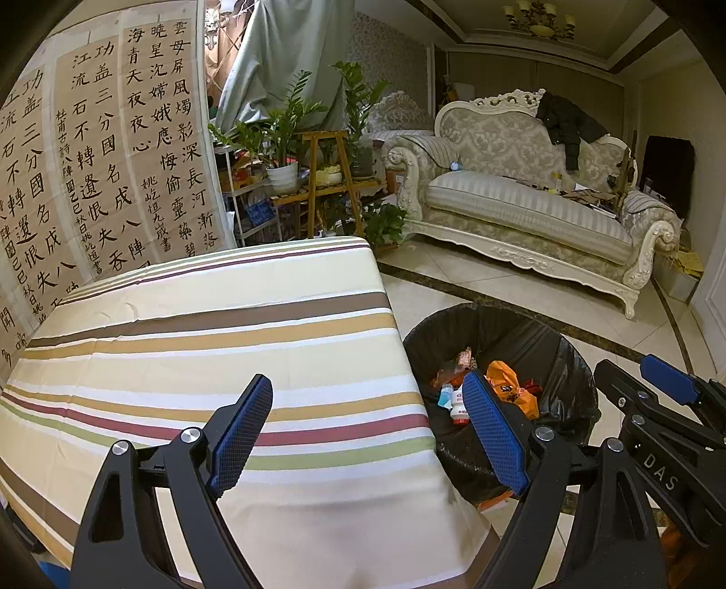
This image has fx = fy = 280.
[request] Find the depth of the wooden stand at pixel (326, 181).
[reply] ~120.0 centimetres
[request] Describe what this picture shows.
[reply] A living room is seen past dark gripper fingers with blue pads, with a striped cloth-covered table, a lined trash bin, an ornate sofa, potted plants and sheets of Chinese calligraphy on the wall.
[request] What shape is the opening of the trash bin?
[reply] The opening of the trash bin is round.
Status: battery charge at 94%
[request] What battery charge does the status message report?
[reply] The status message reports a battery charge of 94%.
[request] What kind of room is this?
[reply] A living room in a home
